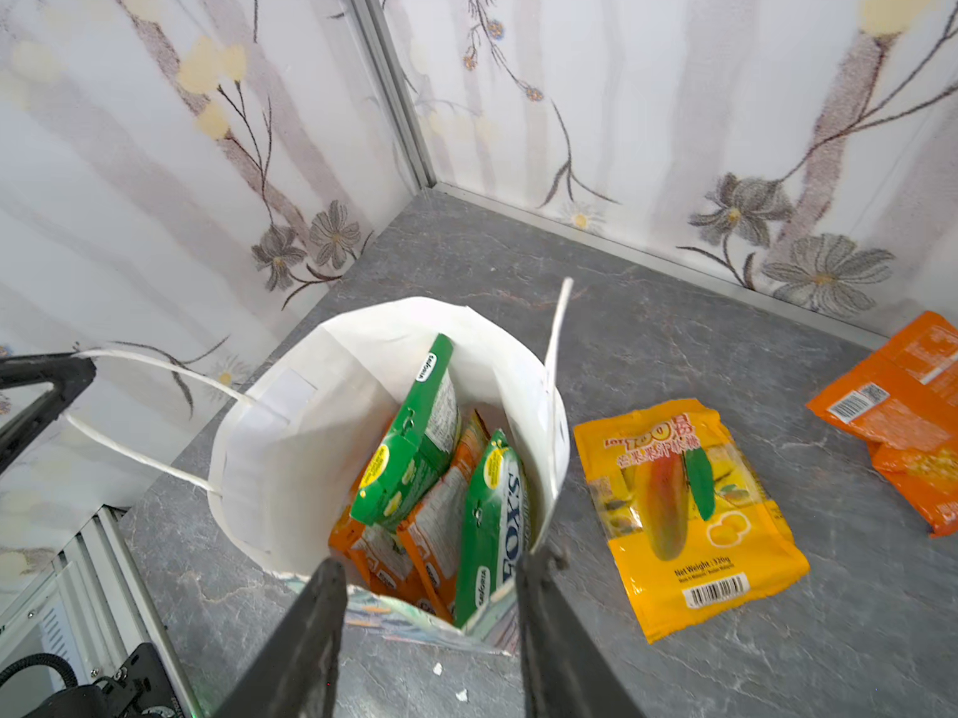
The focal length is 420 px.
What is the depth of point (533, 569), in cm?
9.1
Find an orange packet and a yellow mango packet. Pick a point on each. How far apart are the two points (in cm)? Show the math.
Orange packet: pixel (921, 398), depth ≈ 36.3 cm
Yellow mango packet: pixel (700, 539), depth ≈ 34.8 cm
Difference across the image ≈ 22.7 cm
Depth difference = 36.3 − 34.8 = 1.5 cm
Distance = √(difference across the image² + depth difference²) = √(22.7² + 1.5²) = 22.7 cm
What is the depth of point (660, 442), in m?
0.381
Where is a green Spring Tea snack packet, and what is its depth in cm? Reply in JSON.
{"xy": [413, 456], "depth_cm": 28.4}
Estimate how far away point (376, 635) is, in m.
0.438
